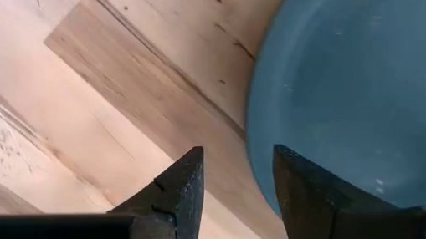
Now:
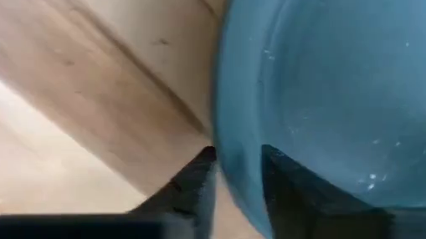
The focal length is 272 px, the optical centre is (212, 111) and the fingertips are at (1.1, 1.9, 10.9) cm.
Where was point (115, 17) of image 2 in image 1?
[189, 67]
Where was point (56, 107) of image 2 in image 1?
[150, 127]
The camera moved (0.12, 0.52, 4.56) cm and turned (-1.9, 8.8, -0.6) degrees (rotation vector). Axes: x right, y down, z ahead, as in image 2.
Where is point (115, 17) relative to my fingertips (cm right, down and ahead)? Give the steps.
Same point in image 1: (189, 67)
Lens distortion: small
Without the rotation = (189, 67) rotated by (1.9, -8.8, 0.6) degrees = (146, 56)
Disparity in y = 56 - 17 = 39 px
Pixels from centre = 56 - 111 = -55 px
Depth = (focal length * move down - pixels from centre * move ahead) / disparity = (272 * 0.52 - (-55) * 4.56) / 39 = (141.44 - (-250.8)) / 39 = 392.24 / 39 = 10.1 cm
Right of the camera = (x - centre x) * depth / focal length = (115 - 212) * 10.1 / 272 = -3.6 cm
Down from the camera = (y - centre y) * depth / focal length = (17 - 111) * 10.1 / 272 = -3.5 cm
Offset = (right, down, depth) - fingertips = (-3.6, -3.5, 10.1) - (1.1, 1.9, 10.9) = (-4.7, -5.4, -0.8) cm
Between the fingers? no
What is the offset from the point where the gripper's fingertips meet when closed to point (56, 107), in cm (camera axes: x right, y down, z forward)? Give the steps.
Same point in image 1: (150, 127)
Lens distortion: small
Without the rotation = (150, 127) rotated by (1.9, -8.8, 0.6) degrees = (104, 118)
Disparity in x = 104 - 56 = 48 px
Pixels from centre = 104 - 212 = -108 px
Depth = (focal length * move right - pixels from centre * move ahead) / disparity = (272 * 0.12 - (-108) * 4.56) / 48 = (32.64 - (-492.48)) / 48 = 525.12 / 48 = 10.9 cm
Right of the camera = (x - centre x) * depth / focal length = (56 - 212) * 10.9 / 272 = -6.3 cm
Down from the camera = (y - centre y) * depth / focal length = (107 - 111) * 10.9 / 272 = -0.2 cm
Offset = (right, down, depth) - fingertips = (-6.3, -0.2, 10.9) - (1.1, 1.9, 10.9) = (-7.4, -2.1, 0.0) cm
Between the fingers? no
